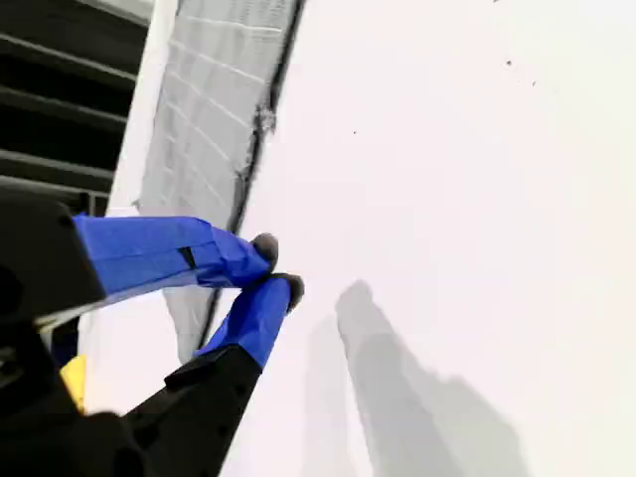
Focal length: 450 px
does the surface at (352, 328) exceed 0.29 m in distance from the camera Answer: Nope
How far from the camera would you say the surface at (445, 106) is? [meters] No need to be exact. Use a full sentence. Answer: From the lens, the surface at (445, 106) is about 0.12 m away.
I'd like the distance from the camera to the surface at (420, 189). [meters] No need to be exact. Use a full sentence. Answer: The surface at (420, 189) appears at a camera distance of 0.13 m.
Distance of the surface at (500, 220) from the lens? [meters] No need to be exact. Use a full sentence. Answer: From where the picture was taken, the surface at (500, 220) is about 0.11 m away.
Tell me which of the surface at (303, 157) and the surface at (542, 27) is more distant from the lens. Use a full sentence. Answer: Of the surface at (303, 157) and the surface at (542, 27), the one with the larger depth is the surface at (303, 157).
Estimate depth: the surface at (615, 55). [meters] No need to be exact. Use a full sentence. Answer: The distance between the lens and the surface at (615, 55) is 0.09 m.
